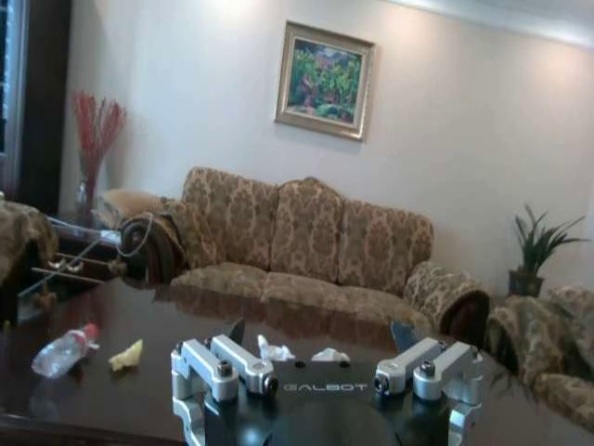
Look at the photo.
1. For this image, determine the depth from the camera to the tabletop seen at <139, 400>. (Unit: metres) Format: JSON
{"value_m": 0.66}
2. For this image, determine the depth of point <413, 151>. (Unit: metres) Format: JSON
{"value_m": 2.74}
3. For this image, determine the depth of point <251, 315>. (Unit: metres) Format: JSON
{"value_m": 1.25}
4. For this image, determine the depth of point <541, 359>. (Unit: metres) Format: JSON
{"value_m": 1.51}
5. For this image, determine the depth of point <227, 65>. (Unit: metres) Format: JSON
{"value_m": 2.65}
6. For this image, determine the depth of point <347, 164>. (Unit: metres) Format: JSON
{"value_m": 2.73}
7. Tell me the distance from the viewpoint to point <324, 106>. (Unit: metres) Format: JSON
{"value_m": 2.69}
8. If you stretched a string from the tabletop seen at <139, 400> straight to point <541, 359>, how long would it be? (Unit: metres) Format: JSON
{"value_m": 1.80}
